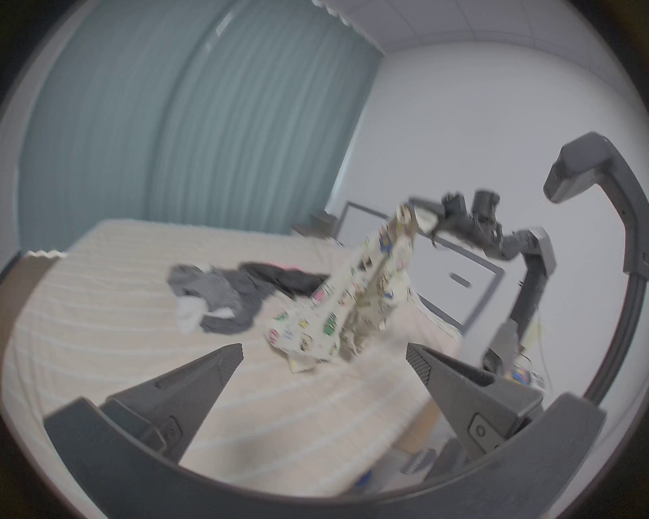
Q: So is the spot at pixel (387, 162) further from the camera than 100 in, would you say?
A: No.
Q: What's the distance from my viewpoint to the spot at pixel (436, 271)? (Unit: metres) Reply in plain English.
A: Looking through the camera, the spot at pixel (436, 271) is about 1.075 m away.
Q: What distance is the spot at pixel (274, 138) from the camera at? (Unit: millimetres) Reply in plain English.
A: Seen from the camera, the spot at pixel (274, 138) lies at a depth of 1290 mm.
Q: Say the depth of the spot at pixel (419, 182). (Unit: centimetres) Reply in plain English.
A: The spot at pixel (419, 182) is at a depth of 118.1 cm.
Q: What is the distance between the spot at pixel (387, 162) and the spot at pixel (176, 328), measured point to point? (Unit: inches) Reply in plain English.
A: A string stretched from the spot at pixel (387, 162) to the spot at pixel (176, 328) would measure 69.6 in.
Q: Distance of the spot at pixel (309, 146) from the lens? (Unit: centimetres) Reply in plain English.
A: Along the camera's viewing axis, the spot at pixel (309, 146) is 150.7 cm out.
